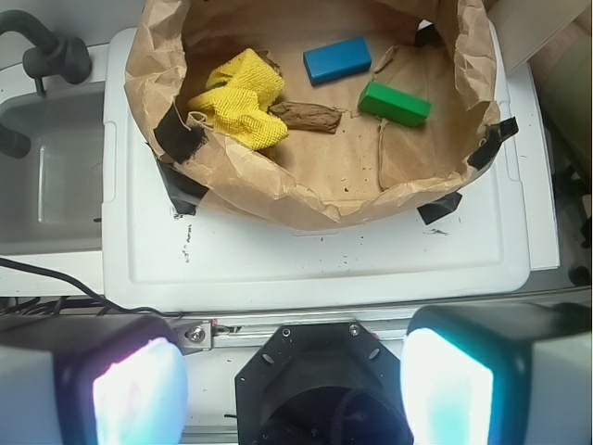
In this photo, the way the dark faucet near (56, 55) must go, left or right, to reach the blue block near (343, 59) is right.
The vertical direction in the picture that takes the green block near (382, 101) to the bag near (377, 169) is down.
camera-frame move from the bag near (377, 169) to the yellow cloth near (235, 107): 12.8 centimetres to the left, 4.0 centimetres up and 4.9 centimetres back
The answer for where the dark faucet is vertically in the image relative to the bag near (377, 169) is up.
